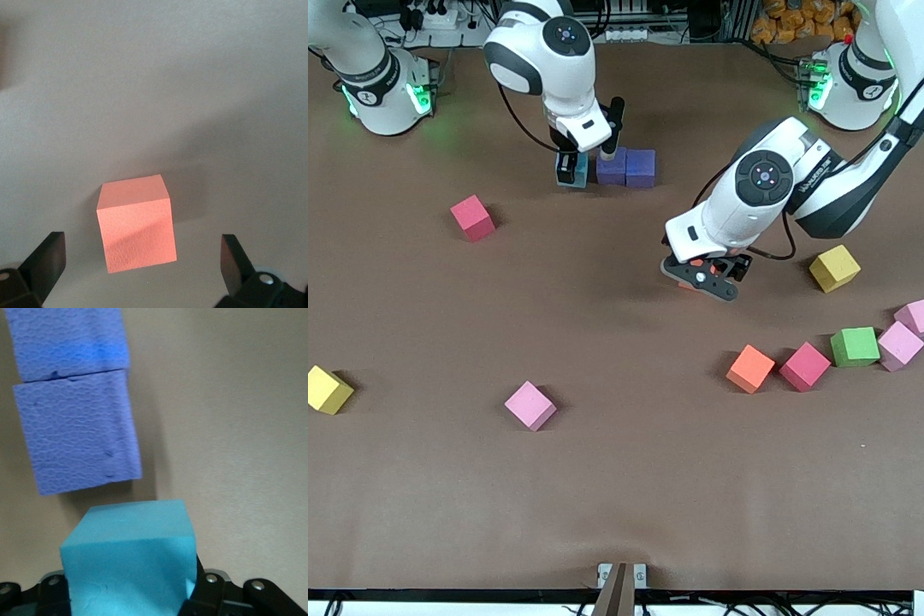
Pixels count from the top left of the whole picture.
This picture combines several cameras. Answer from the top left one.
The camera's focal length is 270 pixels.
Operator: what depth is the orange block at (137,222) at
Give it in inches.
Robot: Approx. 8.5 inches.
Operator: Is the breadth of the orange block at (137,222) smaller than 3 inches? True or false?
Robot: True.
